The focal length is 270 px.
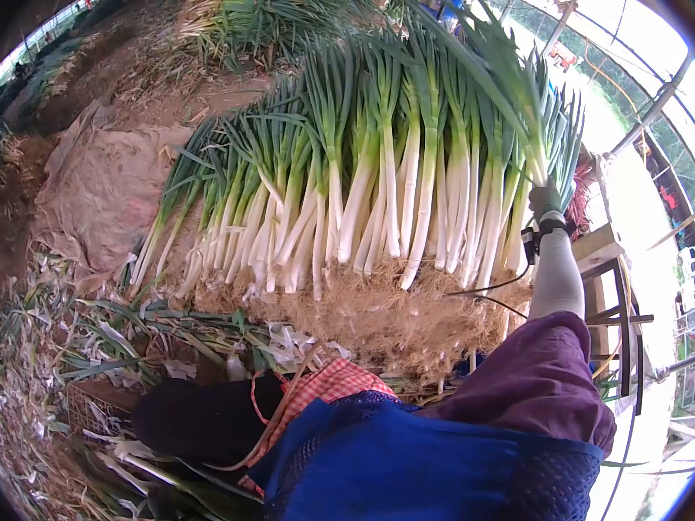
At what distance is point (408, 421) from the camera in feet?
0.62

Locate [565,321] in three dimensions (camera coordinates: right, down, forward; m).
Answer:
(0.251, 0.067, 0.225)

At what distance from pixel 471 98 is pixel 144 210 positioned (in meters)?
1.26

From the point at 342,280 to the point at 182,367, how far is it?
0.68 m

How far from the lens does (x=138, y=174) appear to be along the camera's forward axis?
3.170ft

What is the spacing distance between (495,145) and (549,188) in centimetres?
17.7

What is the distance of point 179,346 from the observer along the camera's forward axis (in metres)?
0.77

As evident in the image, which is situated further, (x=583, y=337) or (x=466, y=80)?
(x=466, y=80)

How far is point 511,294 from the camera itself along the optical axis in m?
0.53

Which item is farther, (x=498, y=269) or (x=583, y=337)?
(x=498, y=269)

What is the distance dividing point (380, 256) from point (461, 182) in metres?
0.26

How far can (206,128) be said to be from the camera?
3.569 ft

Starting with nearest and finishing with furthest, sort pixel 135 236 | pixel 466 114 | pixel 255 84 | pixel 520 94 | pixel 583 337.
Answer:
pixel 583 337, pixel 520 94, pixel 466 114, pixel 135 236, pixel 255 84

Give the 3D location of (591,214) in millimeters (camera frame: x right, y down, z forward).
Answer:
(1330, -260, 980)

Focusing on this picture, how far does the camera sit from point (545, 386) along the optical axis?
0.16 m

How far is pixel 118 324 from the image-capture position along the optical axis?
70.5 cm

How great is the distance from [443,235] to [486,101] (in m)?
0.40

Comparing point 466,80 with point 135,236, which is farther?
point 135,236

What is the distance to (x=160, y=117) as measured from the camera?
1076mm

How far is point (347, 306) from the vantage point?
2.095 ft

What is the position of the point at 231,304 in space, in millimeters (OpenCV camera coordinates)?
(-355, 134, 759)

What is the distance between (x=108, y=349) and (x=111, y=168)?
3.004 ft

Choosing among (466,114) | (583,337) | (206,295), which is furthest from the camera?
(206,295)
